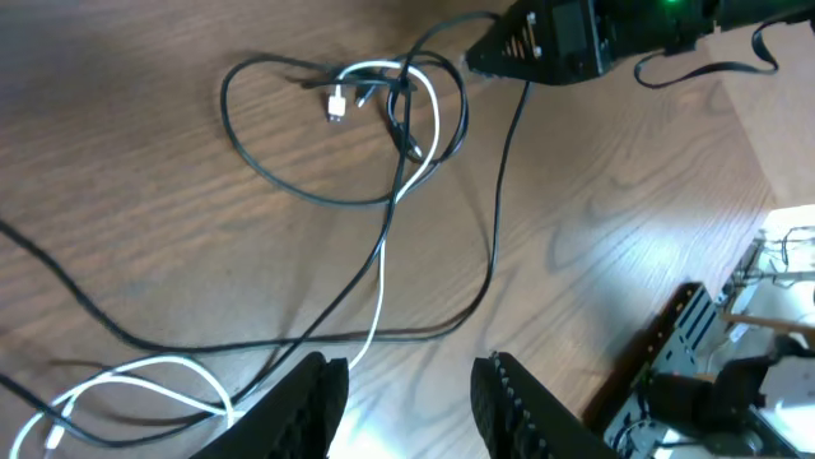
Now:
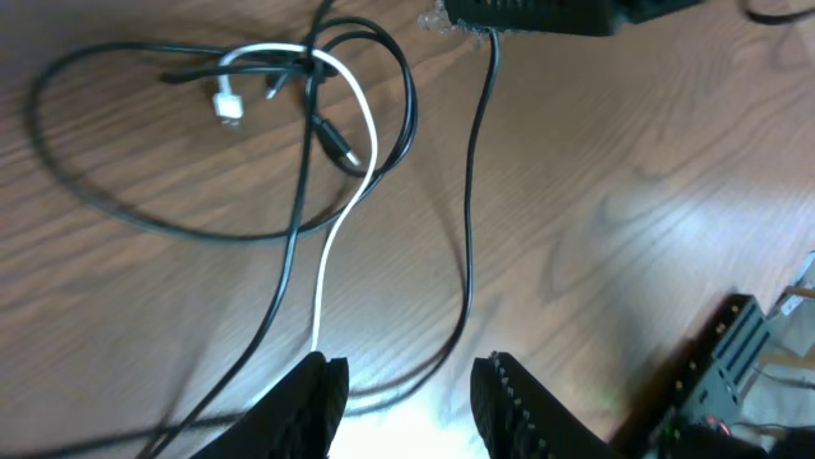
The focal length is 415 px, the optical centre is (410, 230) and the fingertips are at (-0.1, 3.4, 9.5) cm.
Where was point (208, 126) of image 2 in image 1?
[318, 121]
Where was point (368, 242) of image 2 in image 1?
[424, 216]
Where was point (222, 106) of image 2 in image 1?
[332, 106]
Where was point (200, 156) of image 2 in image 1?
[313, 141]
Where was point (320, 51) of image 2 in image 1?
[413, 68]
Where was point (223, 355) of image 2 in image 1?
[325, 289]
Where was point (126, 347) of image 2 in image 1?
[260, 276]
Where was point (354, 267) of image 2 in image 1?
[414, 232]
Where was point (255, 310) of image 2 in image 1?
[347, 258]
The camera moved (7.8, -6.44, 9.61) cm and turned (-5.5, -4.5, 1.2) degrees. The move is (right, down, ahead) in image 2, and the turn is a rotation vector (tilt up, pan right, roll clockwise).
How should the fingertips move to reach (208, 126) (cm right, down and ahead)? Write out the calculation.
Match in image 1: (318, 121)
Lens distortion: small
With the camera's turn undone = (318, 121) rotated by (5.5, 4.5, -1.2) degrees = (347, 81)
Disparity in x = 347 - 208 = 139 px
Pixels from centre = 347 - 410 = -63 px
Depth = (focal length * move right - pixels from centre * move ahead) / disparity = (415 * 7.8 - (-63) * 9.61) / 139 = (3237 - (-605.43)) / 139 = 3842.43 / 139 = 27.6 cm
Right of the camera: about -13.6 cm
Down from the camera: about -6.9 cm
Offset = (right, down, depth) - fingertips = (-13.6, -6.9, 27.6) - (-0.1, 3.4, 9.5) = (-13.5, -10.3, 18.1) cm
Would closing now pinch that exact spot? no
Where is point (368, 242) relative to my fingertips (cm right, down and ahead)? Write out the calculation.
Match in image 1: (424, 216)
Lens distortion: small
With the camera's turn undone = (424, 216) rotated by (5.5, 4.5, -1.2) degrees = (456, 175)
Disparity in x = 456 - 368 = 88 px
Pixels from centre = 456 - 410 = 46 px
Depth = (focal length * move right - pixels from centre * move ahead) / disparity = (415 * 7.8 - 46 * 9.61) / 88 = (3237 - 442.06) / 88 = 2794.94 / 88 = 31.8 cm
Right of the camera = (x - centre x) * depth / focal length = (368 - 410) * 31.8 / 415 = -3.2 cm
Down from the camera = (y - centre y) * depth / focal length = (242 - 230) * 31.8 / 415 = 0.9 cm
Offset = (right, down, depth) - fingertips = (-3.2, 0.9, 31.8) - (-0.1, 3.4, 9.5) = (-3.1, -2.5, 22.3) cm
Would closing now pinch that exact spot? no
